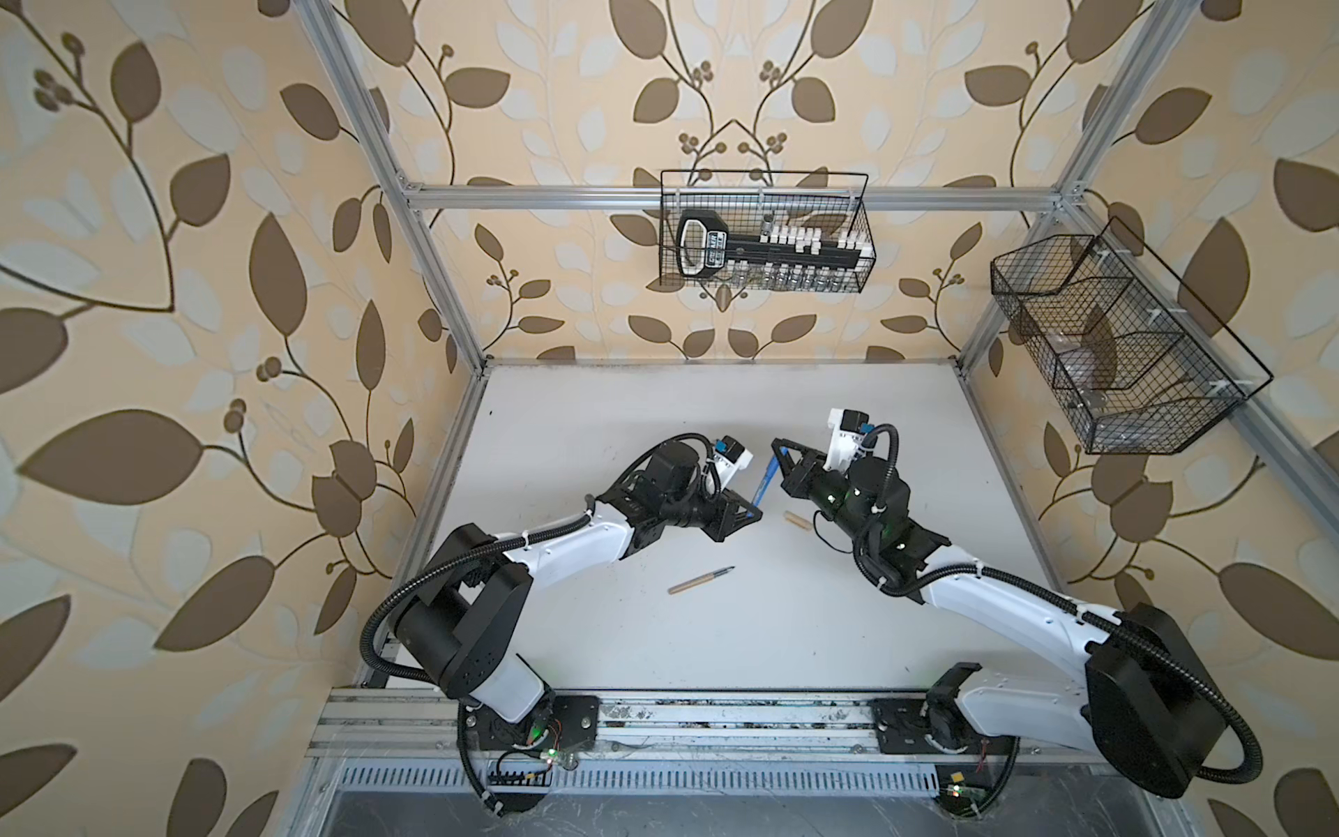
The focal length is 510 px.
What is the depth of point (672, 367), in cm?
122.3
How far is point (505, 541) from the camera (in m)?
0.499
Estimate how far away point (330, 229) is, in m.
0.785
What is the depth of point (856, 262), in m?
0.851
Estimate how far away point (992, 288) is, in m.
0.898
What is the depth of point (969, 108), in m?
0.832
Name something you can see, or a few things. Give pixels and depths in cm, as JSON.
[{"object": "beige pen cap", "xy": [805, 524], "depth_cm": 95.0}, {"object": "side wire basket", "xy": [1140, 365], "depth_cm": 73.4}, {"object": "aluminium rear crossbar", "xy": [803, 198], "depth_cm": 91.6}, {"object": "rear wire basket", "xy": [760, 230], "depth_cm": 82.2}, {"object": "aluminium base rail", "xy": [350, 724], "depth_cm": 76.4}, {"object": "black tool in basket", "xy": [706, 245], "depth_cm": 84.7}]
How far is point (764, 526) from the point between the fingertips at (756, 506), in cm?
3.4
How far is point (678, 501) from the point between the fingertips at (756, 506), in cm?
17.6
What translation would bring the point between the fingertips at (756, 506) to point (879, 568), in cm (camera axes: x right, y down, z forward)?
12.2, 3.7, -20.5
